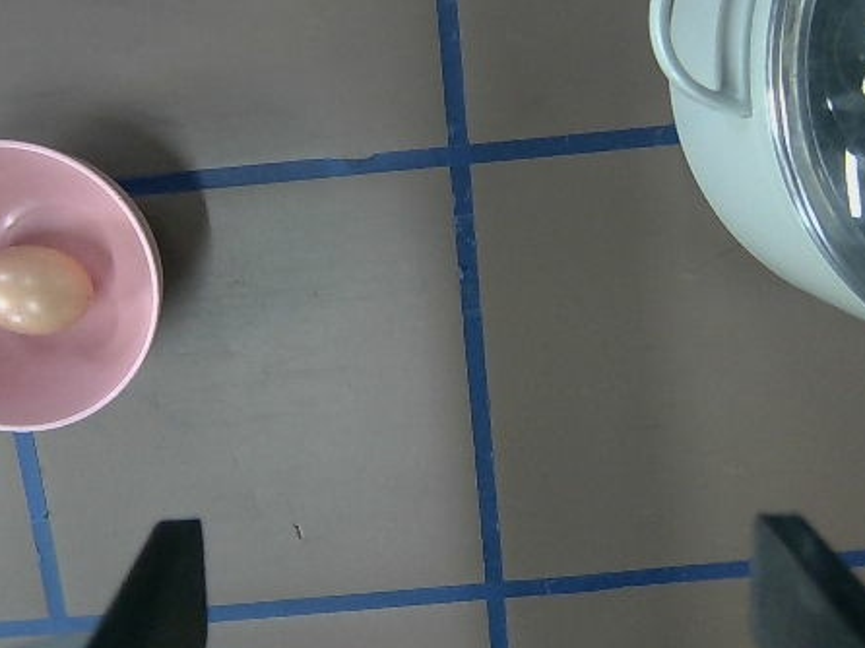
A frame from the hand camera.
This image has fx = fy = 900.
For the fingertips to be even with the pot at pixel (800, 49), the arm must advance 159 millimeters.
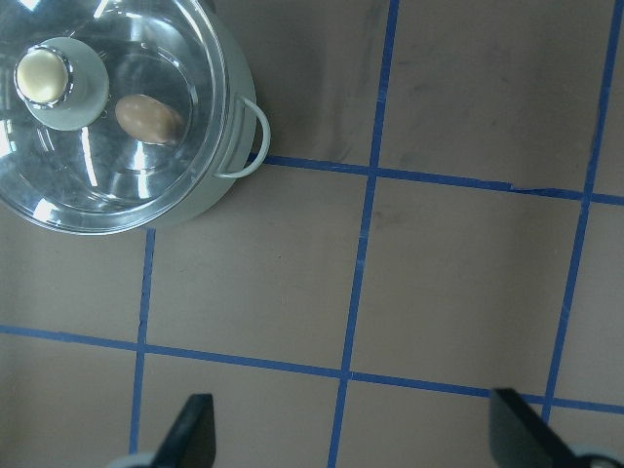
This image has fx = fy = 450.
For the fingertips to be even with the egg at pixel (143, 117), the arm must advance 272 millimeters.
